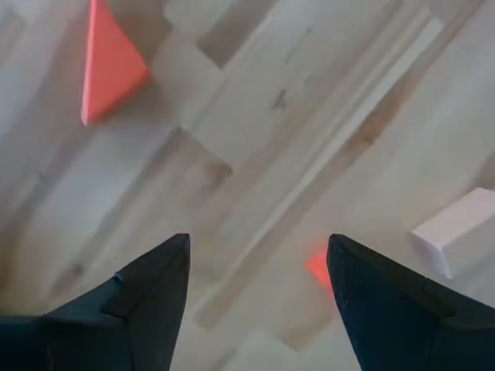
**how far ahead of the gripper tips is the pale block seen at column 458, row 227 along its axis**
About 10.4 centimeters

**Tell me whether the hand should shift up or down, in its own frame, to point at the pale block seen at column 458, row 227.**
Down

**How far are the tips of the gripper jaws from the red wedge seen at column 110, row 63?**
About 11.3 centimeters

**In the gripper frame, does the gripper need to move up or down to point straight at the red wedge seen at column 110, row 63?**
Up

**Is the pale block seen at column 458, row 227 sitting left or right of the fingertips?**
Right

